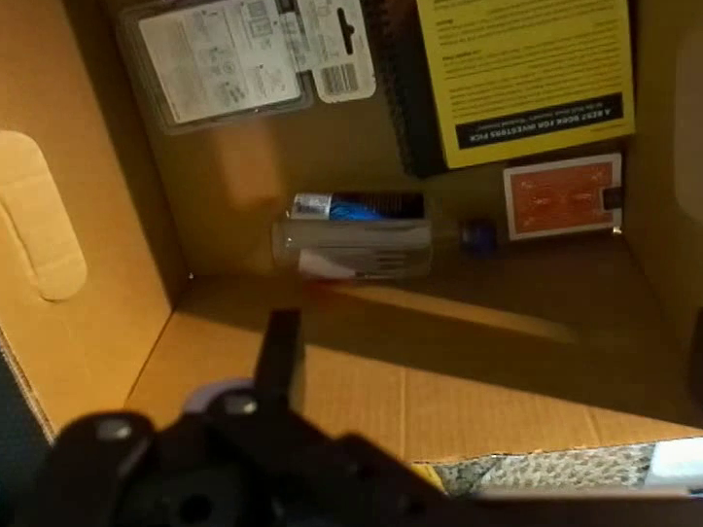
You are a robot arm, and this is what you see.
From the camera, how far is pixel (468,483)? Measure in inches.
Around 24.0 in.
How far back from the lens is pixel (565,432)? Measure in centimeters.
Around 40.0 cm.
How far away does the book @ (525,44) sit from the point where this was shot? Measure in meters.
Around 0.494 m.
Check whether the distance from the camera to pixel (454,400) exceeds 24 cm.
Yes.
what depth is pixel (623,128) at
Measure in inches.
Around 20.4 in.
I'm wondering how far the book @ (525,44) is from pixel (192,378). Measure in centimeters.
Around 33.0 cm.
